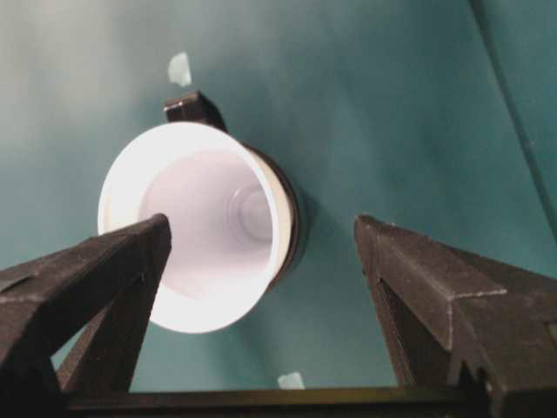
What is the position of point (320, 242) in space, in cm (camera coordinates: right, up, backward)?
(2.4, -1.4, -30.1)

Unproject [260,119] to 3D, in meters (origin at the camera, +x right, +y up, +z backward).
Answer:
(-0.008, 0.053, -0.308)

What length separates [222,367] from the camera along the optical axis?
30.6 centimetres

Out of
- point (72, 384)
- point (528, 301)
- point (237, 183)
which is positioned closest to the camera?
point (528, 301)

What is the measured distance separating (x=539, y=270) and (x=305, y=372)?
0.428ft

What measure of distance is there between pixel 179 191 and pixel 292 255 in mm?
61

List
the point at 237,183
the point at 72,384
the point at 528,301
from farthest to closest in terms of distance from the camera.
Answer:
the point at 237,183 > the point at 72,384 > the point at 528,301

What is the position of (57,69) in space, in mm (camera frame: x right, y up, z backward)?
(-125, 85, -325)

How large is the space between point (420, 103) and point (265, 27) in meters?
0.093

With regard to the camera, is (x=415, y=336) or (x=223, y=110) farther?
(x=223, y=110)

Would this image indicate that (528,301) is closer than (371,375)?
Yes

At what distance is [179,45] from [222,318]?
0.552 ft

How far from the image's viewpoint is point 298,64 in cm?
30.5

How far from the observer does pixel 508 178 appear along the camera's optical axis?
288mm

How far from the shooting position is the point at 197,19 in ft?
1.029

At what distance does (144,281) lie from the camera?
144 millimetres

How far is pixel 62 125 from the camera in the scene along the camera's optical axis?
0.324 metres

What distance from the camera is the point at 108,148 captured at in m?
0.320

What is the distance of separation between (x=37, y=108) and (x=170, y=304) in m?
0.166

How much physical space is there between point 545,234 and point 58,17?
11.48 inches

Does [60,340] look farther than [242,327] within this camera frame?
No

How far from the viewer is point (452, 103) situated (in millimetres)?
293

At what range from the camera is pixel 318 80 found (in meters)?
0.303
